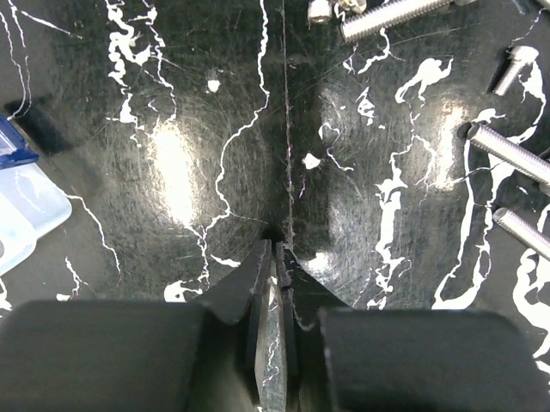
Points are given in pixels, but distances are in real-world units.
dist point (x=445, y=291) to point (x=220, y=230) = 11.1 cm.
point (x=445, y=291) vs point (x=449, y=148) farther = Point (x=445, y=291).
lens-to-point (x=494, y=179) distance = 14.1 cm.
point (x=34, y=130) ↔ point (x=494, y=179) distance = 19.2 cm.
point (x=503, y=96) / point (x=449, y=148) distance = 2.7 cm.
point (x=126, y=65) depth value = 12.7 cm.
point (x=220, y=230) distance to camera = 15.0 cm.
